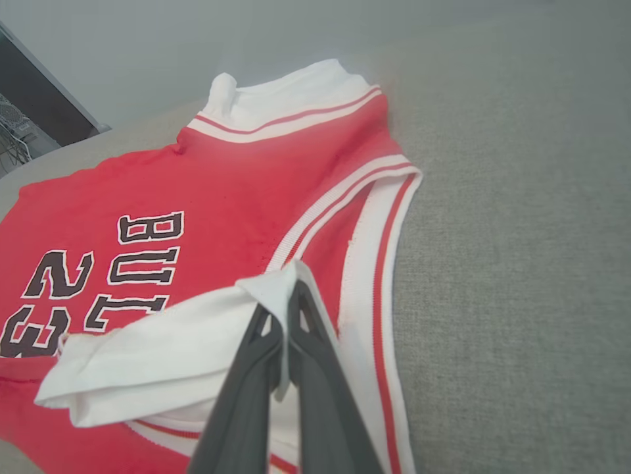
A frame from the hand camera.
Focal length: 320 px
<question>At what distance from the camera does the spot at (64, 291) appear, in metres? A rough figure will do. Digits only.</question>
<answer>0.22</answer>
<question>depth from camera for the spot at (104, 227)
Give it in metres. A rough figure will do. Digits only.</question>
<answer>0.25</answer>
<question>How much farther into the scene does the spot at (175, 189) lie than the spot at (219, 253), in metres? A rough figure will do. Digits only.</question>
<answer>0.06</answer>
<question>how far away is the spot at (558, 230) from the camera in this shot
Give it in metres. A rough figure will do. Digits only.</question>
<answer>0.14</answer>
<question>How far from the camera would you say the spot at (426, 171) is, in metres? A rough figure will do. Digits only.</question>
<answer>0.18</answer>
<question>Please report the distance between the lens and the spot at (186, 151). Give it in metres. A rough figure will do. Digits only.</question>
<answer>0.28</answer>
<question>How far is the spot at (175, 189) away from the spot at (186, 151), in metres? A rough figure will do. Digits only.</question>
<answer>0.04</answer>
